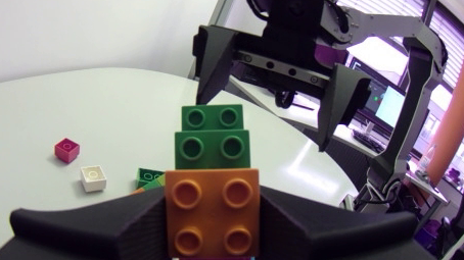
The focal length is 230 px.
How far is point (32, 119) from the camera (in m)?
0.36
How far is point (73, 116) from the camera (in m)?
0.43
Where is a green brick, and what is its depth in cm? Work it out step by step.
Pixel: (210, 149)
Edge pixels: (175, 150), (249, 148)
Apparent span = sqrt((249 - 175)^2 + (150 - 148)^2) = 74 px
Actual span: about 3.1 cm
Depth = focal length * actual span / apparent span = 230 * 3.1 / 74 = 9.6 cm
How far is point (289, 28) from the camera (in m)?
0.18
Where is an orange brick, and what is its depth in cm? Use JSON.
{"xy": [213, 195], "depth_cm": 8.0}
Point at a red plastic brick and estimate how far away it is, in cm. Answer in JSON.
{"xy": [66, 148], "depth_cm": 31.5}
